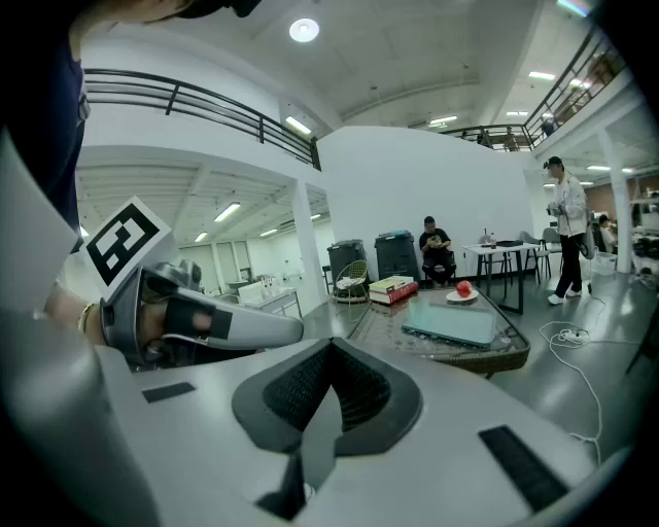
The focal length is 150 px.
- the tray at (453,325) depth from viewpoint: 45.9 centimeters
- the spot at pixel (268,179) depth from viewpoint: 237.8 centimeters
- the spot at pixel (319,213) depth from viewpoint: 486.2 centimeters
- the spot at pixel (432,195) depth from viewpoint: 233.4 centimeters
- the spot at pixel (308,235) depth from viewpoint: 271.5 centimeters
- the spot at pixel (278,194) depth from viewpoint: 345.5 centimeters
